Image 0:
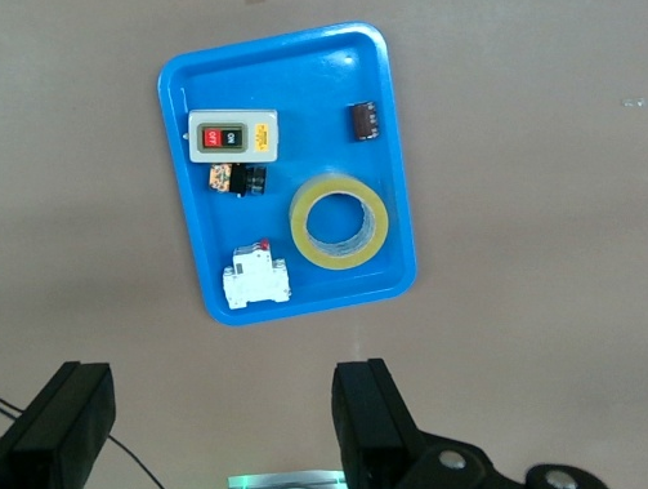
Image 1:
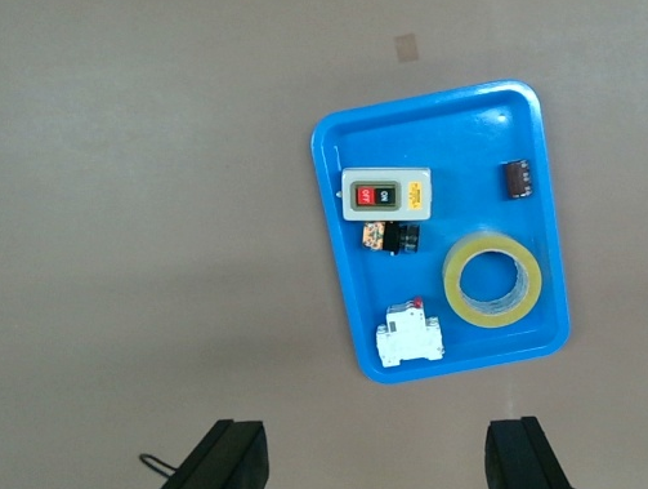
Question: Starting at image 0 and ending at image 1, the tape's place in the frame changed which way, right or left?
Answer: right

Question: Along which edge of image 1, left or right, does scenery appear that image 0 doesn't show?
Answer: left

